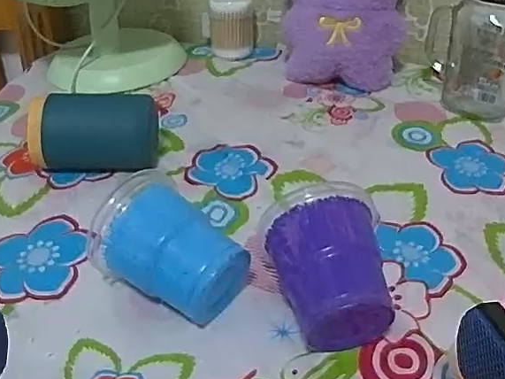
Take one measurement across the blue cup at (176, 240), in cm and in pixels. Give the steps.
Physical size ≈ 6.0 cm
Edge pixels: (135, 286), (202, 213)
Size in the image = √((202 - 135)² + (286 - 213)²) = 99 px
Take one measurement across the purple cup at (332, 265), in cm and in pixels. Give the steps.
Physical size ≈ 5.9 cm
Edge pixels: (278, 277), (379, 255)
Size in the image = √((379 - 278)² + (277 - 255)²) = 103 px
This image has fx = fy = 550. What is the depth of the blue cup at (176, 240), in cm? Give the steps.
Depth = focal length × physical size / size in the image = 550 × 6.0 / 99 = 33.3 cm
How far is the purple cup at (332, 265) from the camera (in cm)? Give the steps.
Depth = focal length × physical size / size in the image = 550 × 5.9 / 103 = 31.5 cm
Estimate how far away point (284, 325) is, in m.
0.322
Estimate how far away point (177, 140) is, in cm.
51.5
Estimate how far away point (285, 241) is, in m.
0.311
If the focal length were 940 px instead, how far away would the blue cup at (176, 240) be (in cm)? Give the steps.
Depth = focal length × physical size / size in the image = 940 × 6.0 / 99 = 57.0 cm
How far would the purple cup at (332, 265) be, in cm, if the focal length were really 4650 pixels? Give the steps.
Depth = focal length × physical size / size in the image = 4650 × 5.9 / 103 = 266.4 cm
